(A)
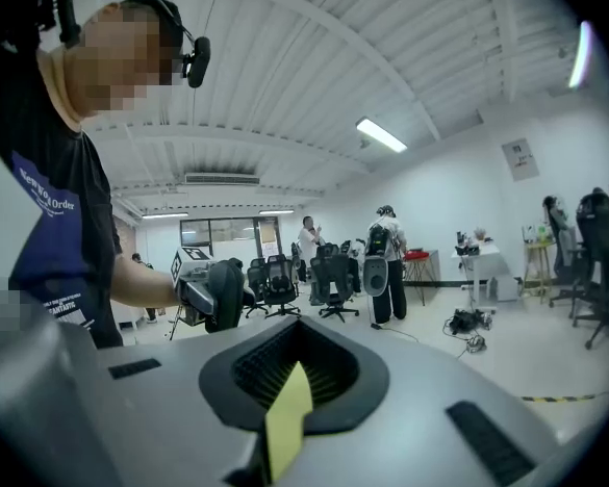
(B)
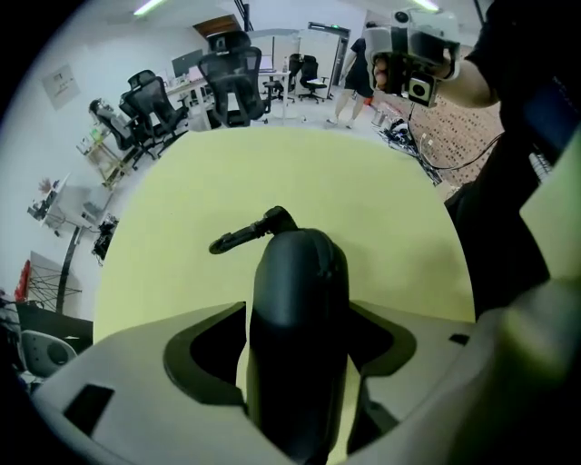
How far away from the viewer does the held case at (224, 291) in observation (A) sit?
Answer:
0.8 feet
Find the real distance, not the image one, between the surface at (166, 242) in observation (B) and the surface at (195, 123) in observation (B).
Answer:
8.1 feet
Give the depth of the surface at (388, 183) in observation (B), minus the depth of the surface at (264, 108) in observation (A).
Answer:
-4.1 feet
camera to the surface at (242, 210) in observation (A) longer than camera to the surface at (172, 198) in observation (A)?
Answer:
Yes
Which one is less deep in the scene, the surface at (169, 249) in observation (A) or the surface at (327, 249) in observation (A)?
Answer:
The surface at (327, 249) in observation (A)
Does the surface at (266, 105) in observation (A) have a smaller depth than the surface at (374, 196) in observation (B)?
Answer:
No
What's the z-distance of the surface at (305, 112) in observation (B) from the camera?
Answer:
7.7 feet
